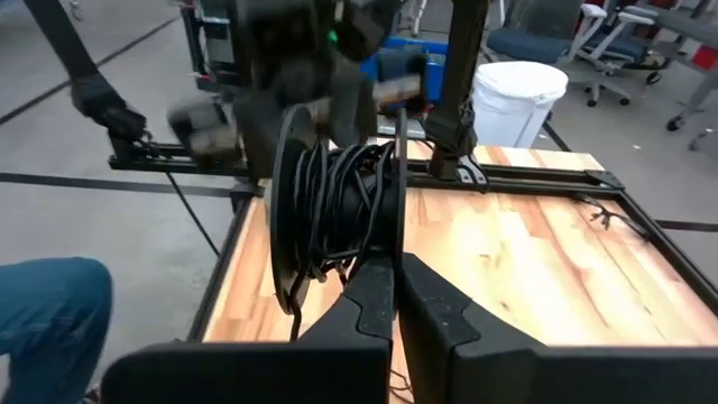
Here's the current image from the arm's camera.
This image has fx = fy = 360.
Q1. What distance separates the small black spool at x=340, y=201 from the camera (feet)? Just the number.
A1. 0.4

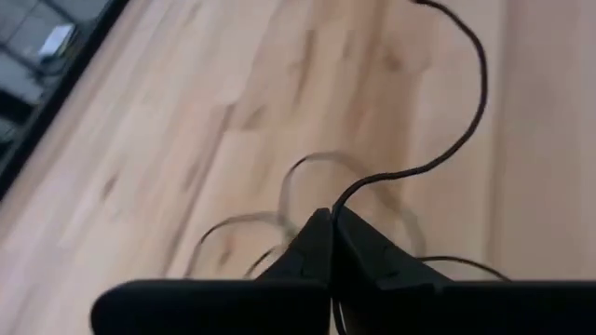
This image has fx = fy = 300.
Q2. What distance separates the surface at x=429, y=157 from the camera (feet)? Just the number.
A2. 0.7

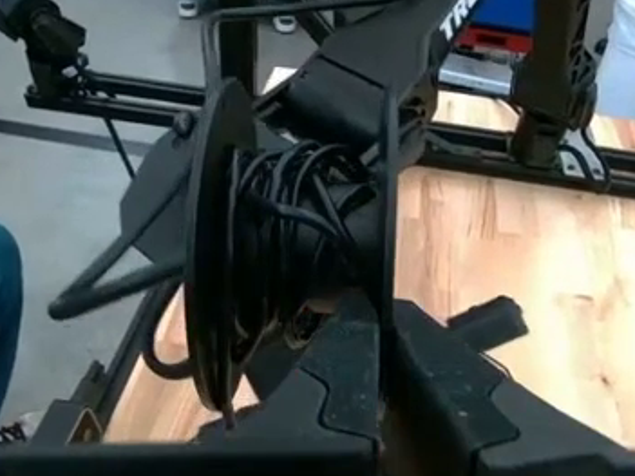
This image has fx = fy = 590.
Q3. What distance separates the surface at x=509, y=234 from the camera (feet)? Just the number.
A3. 2.1

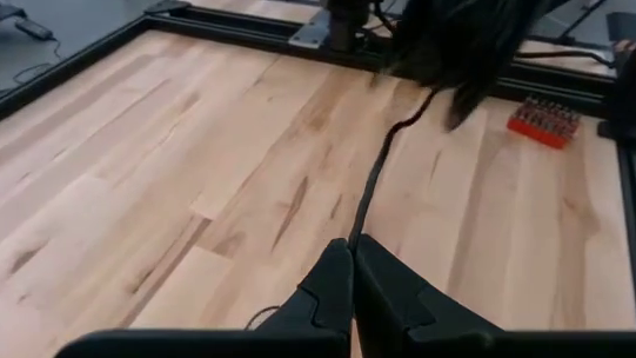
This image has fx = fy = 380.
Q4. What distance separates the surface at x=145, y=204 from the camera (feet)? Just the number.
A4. 1.3

